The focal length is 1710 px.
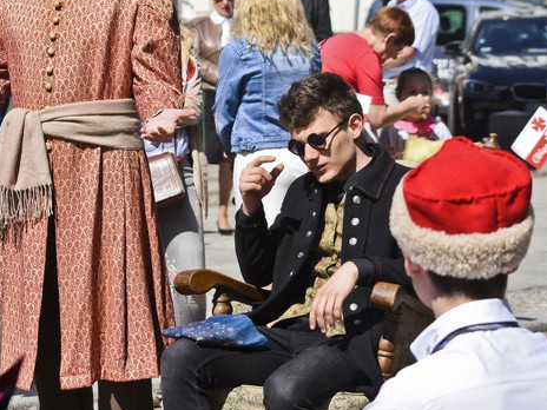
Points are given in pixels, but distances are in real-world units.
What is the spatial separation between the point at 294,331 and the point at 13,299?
906 millimetres

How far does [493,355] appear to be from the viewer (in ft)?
10.6

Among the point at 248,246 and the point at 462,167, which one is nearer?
the point at 462,167

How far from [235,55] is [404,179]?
4256 mm

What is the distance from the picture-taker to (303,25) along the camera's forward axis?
25.0 ft

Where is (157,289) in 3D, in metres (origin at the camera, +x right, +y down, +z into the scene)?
(-0.37, 0.27, 5.49)

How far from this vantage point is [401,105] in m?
8.61

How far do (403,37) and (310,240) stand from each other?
12.0 ft

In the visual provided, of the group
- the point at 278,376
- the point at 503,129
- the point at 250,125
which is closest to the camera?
the point at 278,376

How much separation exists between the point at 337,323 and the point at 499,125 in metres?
12.8

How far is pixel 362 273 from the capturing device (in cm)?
502

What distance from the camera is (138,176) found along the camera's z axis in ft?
17.9

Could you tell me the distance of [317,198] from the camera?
17.9 feet

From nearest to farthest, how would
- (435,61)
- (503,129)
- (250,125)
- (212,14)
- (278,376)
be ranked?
(278,376) < (250,125) < (212,14) < (503,129) < (435,61)

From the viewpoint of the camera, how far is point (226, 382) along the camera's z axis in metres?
5.26

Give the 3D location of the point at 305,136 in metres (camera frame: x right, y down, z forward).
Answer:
(0.10, -0.22, 5.49)

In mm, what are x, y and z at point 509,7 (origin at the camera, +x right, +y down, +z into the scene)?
(3242, -2708, 23367)

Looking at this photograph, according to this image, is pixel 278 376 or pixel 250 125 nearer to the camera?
pixel 278 376

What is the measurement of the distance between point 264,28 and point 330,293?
2763 mm

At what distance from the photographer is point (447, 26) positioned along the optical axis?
77.8 feet

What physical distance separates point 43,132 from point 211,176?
35.0ft

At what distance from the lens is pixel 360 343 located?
16.8ft

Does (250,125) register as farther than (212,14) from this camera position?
No
